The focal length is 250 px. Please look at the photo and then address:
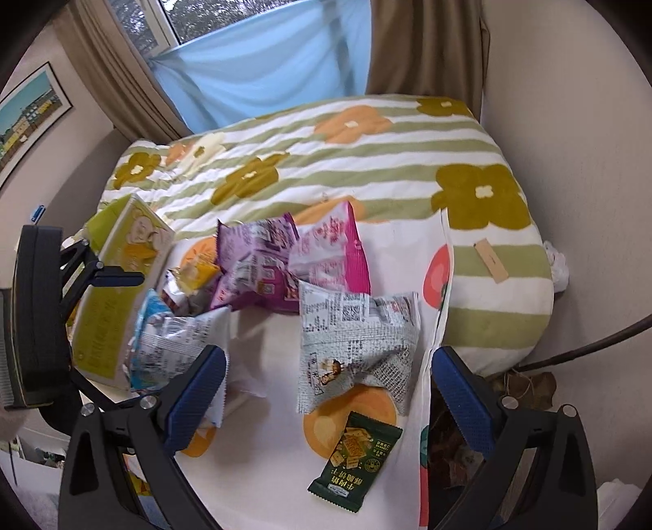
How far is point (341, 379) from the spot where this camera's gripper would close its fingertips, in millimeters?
74

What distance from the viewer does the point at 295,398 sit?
0.24m

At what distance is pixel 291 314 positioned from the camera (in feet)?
0.95

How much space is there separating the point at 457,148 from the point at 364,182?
329 millimetres

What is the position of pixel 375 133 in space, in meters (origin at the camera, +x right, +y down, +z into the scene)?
(0.171, -0.500, 0.748)

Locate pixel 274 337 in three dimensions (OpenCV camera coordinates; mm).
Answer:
(-59, 68, 279)

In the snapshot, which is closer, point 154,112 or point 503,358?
point 503,358

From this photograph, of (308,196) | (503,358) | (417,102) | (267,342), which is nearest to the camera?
(267,342)

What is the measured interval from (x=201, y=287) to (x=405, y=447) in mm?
265

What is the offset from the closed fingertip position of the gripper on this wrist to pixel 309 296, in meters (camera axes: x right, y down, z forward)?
(-0.015, -0.022, 0.081)

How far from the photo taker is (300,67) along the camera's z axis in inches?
39.31

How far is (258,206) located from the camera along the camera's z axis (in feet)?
2.24

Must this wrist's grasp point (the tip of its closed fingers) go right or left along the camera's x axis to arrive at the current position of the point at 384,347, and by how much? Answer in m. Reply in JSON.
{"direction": "right", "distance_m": 0.042}

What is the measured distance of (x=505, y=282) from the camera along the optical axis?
0.40 metres

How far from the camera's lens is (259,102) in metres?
1.19

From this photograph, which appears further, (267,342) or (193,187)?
(193,187)

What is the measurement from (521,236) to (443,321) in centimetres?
41.1

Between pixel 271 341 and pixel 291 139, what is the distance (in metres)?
0.83

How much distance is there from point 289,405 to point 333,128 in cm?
90.4

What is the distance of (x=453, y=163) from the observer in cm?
58.7

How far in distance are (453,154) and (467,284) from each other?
42.9cm

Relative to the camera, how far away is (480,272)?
43.0 cm

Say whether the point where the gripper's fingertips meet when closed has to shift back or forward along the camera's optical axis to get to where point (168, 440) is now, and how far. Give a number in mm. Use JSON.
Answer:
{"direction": "back", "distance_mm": 73}

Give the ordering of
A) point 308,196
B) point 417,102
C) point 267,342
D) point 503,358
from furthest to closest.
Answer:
point 417,102, point 308,196, point 503,358, point 267,342

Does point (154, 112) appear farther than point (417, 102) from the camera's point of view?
Yes

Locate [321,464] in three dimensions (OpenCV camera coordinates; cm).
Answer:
(-0.4, 18.4, 19.7)

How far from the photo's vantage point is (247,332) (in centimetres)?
29.1
